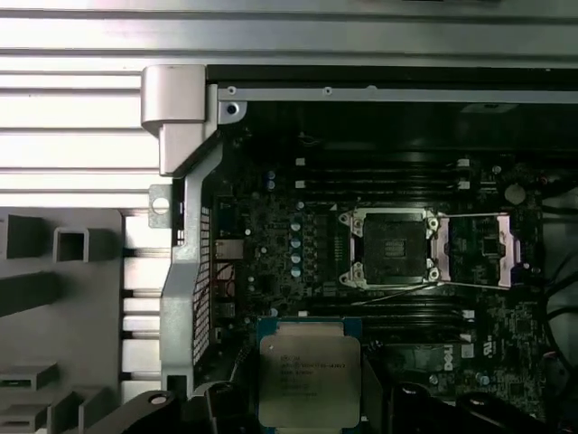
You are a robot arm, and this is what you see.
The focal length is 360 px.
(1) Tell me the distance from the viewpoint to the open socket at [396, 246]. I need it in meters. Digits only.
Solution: 0.330
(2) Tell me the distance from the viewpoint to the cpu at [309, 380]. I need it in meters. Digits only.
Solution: 0.150
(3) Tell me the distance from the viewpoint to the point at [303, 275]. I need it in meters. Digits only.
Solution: 0.329
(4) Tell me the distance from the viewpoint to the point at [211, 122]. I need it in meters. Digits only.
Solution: 0.185
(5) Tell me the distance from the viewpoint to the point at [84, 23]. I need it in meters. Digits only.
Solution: 0.355
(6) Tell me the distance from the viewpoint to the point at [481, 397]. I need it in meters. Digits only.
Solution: 0.106
